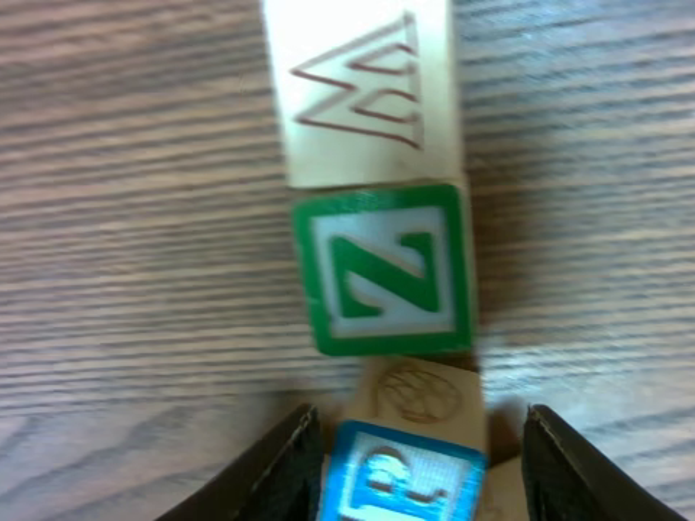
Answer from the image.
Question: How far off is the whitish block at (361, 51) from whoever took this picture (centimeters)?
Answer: ~7.3 centimeters

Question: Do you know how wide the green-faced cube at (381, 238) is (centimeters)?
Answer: ~3.0 centimeters

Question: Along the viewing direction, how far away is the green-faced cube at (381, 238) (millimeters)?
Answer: ~81 millimeters

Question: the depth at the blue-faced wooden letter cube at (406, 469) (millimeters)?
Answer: ~91 millimeters

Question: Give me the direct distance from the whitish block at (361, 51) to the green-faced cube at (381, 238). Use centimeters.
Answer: ~3.0 centimeters

